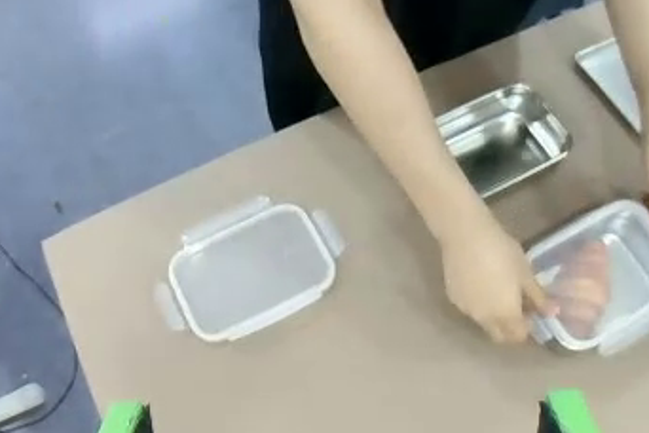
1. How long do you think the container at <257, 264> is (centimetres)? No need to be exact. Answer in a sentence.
At full length, the container at <257, 264> measures close to 23 cm.
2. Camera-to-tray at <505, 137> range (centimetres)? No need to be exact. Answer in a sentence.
In this image, the depth of the tray at <505, 137> is roughly 92 cm.
